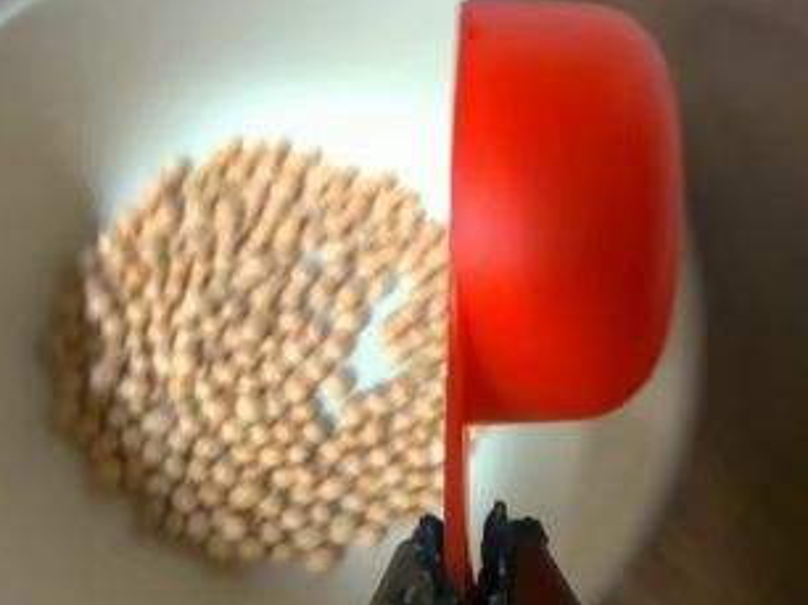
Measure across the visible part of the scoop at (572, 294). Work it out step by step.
Real span ~ 2.6 cm
Edges: (450, 292), (675, 297)
Span in the image = sqrt((675 - 450)**2 + (297 - 292)**2) = 225 px
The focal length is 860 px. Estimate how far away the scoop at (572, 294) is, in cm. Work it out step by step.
Depth = focal length * real span / span in the image = 860 * 2.6 / 225 = 9.9 cm
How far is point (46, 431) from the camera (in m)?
0.208
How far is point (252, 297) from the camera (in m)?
0.228
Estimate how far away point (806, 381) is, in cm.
30.5
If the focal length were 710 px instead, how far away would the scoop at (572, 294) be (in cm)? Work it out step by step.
Depth = focal length * real span / span in the image = 710 * 2.6 / 225 = 8.2 cm
